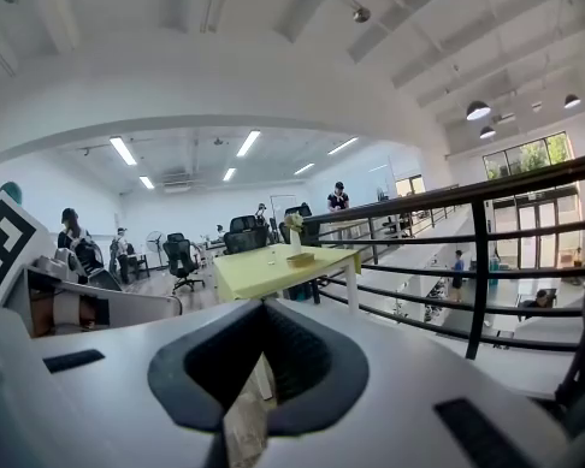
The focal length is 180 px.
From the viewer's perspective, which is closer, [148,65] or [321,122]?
[148,65]

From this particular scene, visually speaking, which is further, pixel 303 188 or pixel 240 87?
pixel 303 188

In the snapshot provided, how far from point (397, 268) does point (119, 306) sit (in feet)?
4.14

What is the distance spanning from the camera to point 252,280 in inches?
35.83

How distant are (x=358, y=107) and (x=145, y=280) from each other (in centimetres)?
654.9

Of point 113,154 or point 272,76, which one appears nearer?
point 272,76

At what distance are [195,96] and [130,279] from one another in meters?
5.59

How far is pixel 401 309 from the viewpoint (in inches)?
142.37

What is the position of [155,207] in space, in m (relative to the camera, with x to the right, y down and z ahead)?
(-4.408, -0.775, 4.806)

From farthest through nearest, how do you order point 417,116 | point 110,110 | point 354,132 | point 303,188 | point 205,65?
point 303,188
point 417,116
point 354,132
point 205,65
point 110,110

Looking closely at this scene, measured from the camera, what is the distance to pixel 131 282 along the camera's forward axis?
155.89 inches

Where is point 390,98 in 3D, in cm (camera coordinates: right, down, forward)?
(231.5, -291.2, 321.3)

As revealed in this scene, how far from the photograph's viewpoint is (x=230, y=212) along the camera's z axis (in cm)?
553.0

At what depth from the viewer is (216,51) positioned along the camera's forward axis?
1.34m

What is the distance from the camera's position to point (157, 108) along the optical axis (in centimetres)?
112.6

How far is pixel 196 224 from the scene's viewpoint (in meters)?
5.30

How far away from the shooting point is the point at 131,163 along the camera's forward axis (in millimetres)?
2917

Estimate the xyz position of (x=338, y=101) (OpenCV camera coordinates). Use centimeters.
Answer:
(77.0, -196.2, 231.7)

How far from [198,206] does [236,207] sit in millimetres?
1286

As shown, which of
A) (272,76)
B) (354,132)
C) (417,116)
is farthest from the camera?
(417,116)

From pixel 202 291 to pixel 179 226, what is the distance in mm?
3170

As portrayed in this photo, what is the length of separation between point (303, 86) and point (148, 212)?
571.9cm

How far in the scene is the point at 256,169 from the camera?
532.7 centimetres
